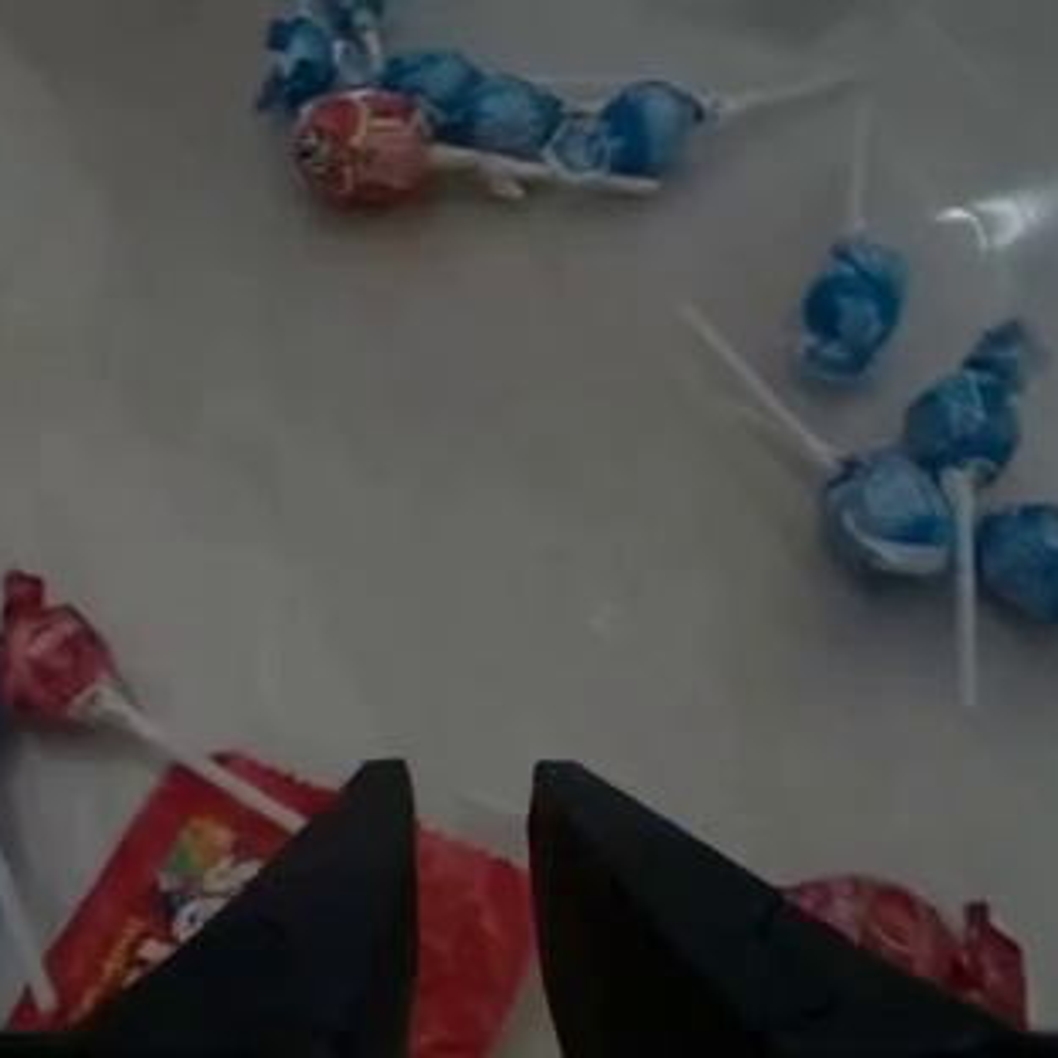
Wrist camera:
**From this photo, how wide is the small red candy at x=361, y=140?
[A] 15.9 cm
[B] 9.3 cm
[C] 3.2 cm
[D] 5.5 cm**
[C] 3.2 cm

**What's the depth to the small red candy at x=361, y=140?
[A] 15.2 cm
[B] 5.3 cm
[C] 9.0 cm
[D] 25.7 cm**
[D] 25.7 cm

